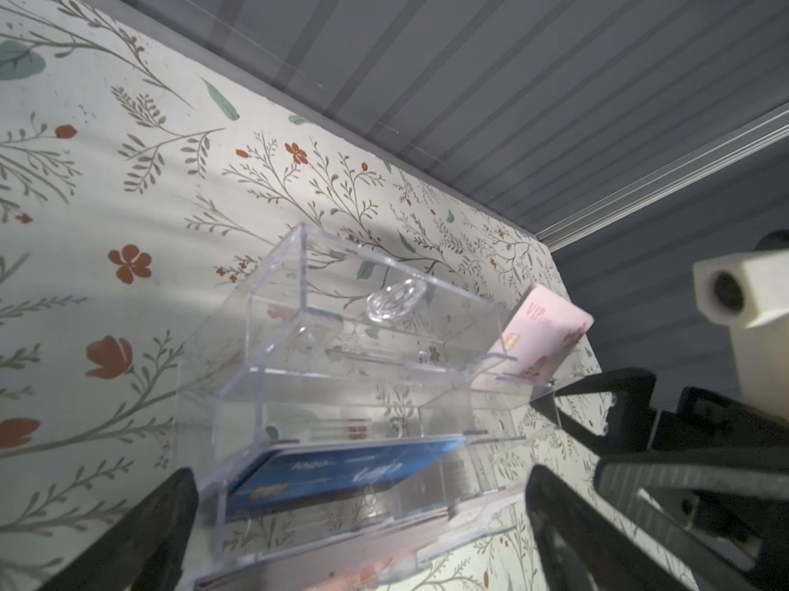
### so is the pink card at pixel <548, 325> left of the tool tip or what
no

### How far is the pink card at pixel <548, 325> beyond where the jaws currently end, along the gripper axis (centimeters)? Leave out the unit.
8.7

